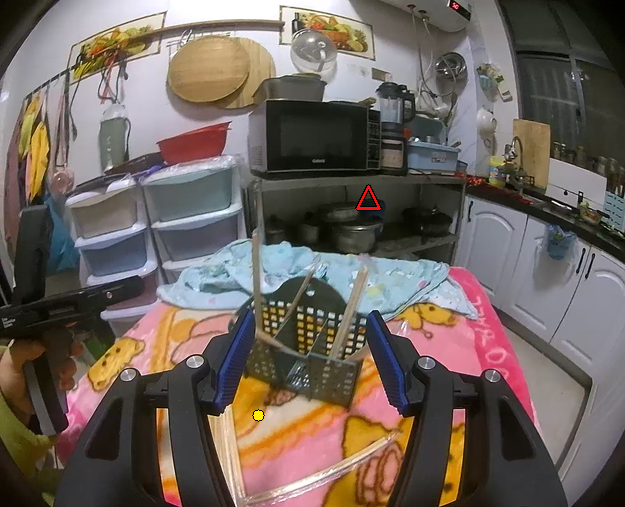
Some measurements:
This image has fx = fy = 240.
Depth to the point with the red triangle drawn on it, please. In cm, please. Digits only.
136.7
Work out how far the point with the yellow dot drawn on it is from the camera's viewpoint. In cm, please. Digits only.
27.5
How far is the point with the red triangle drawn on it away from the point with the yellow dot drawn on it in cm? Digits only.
130.1
